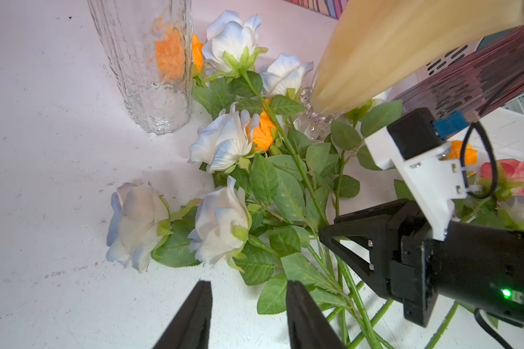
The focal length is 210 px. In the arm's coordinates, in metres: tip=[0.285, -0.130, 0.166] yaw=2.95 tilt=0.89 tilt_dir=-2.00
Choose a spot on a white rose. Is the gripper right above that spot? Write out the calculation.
White rose: at (139, 208)
Where the gripper would land: (208, 277)
Error right in the picture: about -0.069 m
Error up in the picture: about 0.055 m
Picture right, in the arm's axes = (cos(yaw), sin(yaw)) = (cos(2.95), sin(2.95)) = (-0.982, 0.190)
Picture up, in the arm's axes = (-sin(yaw), cos(yaw)) = (-0.190, -0.982)
Move = error right * picture right + error up * picture up = -0.069 * (-0.982, 0.190) + 0.055 * (-0.190, -0.982) = (0.057, -0.067) m
Target = tip + move = (0.285, -0.130) + (0.057, -0.067) = (0.342, -0.197) m
Length of the move = sqrt(0.057^2 + (-0.067)^2) = 0.088 m
Lined up (within 0.02 m)? 0.088 >= 0.02, so no
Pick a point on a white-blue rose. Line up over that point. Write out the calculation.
White-blue rose: at (283, 75)
Where the gripper would land: (208, 277)
Error right in the picture: about 0.079 m
Error up in the picture: about 0.233 m
Picture right, in the arm's axes = (cos(yaw), sin(yaw)) = (cos(2.95), sin(2.95)) = (-0.982, 0.190)
Picture up, in the arm's axes = (-sin(yaw), cos(yaw)) = (-0.190, -0.982)
Move = error right * picture right + error up * picture up = 0.079 * (-0.982, 0.190) + 0.233 * (-0.190, -0.982) = (-0.122, -0.214) m
Target = tip + move = (0.285, -0.130) + (-0.122, -0.214) = (0.163, -0.344) m
Length of the move = sqrt((-0.122)^2 + (-0.214)^2) = 0.246 m
Lined up before moving (within 0.02 m)? 0.246 >= 0.02, so no
